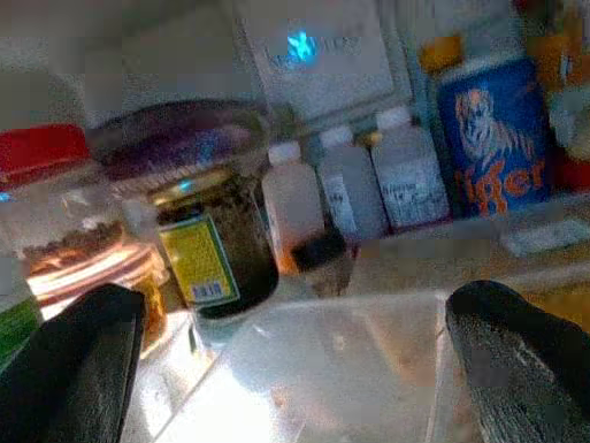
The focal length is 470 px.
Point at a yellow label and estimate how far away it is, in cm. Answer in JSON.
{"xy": [211, 249], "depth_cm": 27.1}
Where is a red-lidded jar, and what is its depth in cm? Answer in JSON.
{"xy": [17, 195], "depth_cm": 27.4}
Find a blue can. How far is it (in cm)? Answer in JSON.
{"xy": [488, 116], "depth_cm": 29.7}
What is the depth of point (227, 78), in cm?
40.4
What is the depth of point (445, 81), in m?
0.312
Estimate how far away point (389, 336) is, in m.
0.220
